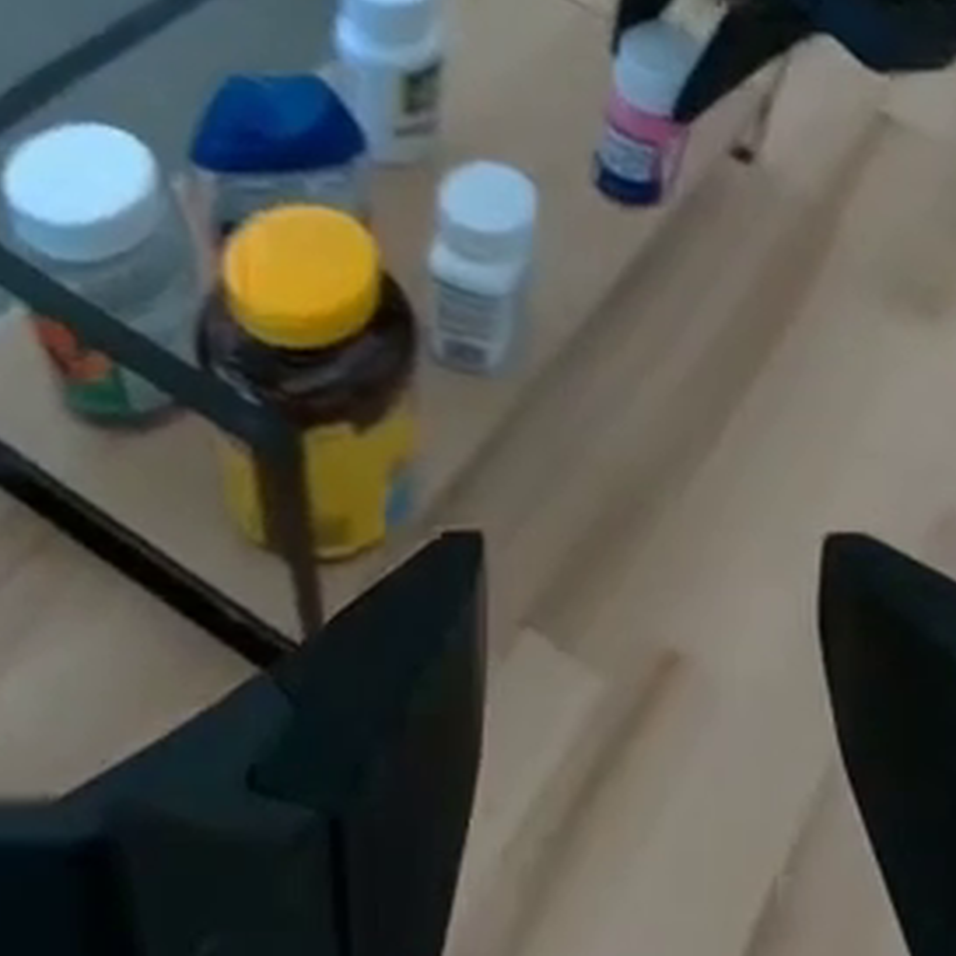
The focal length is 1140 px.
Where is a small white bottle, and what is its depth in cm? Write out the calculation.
Position in the image: (488, 194)
Endpoints: (465, 370), (493, 162)
Size in pixels = √((493 - 465)² + (370 - 162)²) = 210 px
Physical size ≈ 9.0 cm
Distance from the camera = focal length · physical size / size in pixels = 1140 · 9.0 / 210 = 48.9 cm
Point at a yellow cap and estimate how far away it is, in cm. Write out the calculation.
Position in the image: (299, 267)
Endpoints: (222, 278), (379, 278)
Size in pixels = 379 - 222 = 157 px
Physical size ≈ 4.7 cm
Distance from the camera = focal length · physical size / size in pixels = 1140 · 4.7 / 157 = 34.1 cm
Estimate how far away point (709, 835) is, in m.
0.435
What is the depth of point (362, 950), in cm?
6.3
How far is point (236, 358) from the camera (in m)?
0.357
